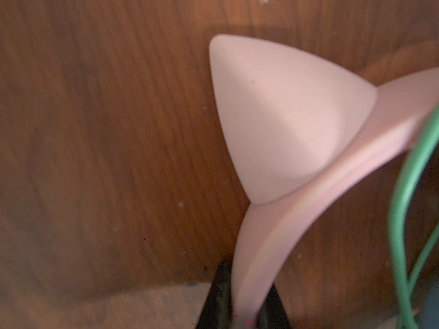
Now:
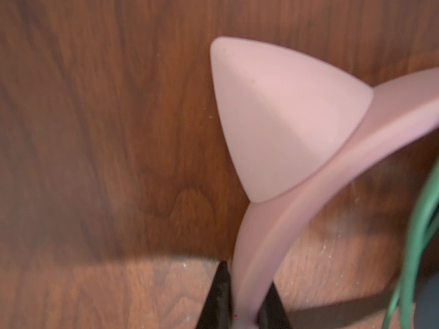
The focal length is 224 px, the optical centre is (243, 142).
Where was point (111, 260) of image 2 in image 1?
out of view
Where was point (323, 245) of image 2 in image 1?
hidden
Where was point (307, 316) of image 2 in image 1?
out of view
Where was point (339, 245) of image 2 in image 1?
[294, 298]
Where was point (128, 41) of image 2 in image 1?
[6, 192]
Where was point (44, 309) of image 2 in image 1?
out of view
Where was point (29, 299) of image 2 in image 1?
out of view
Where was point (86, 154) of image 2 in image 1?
out of view
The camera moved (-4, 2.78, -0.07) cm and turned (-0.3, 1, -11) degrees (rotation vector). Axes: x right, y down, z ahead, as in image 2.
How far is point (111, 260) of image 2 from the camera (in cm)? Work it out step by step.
Match in image 1: out of view, so can't triangulate
Depth ≈ 9.2 cm
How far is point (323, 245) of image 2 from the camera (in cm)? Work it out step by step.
Match in image 1: hidden, so can't triangulate
Depth ≈ 11.4 cm
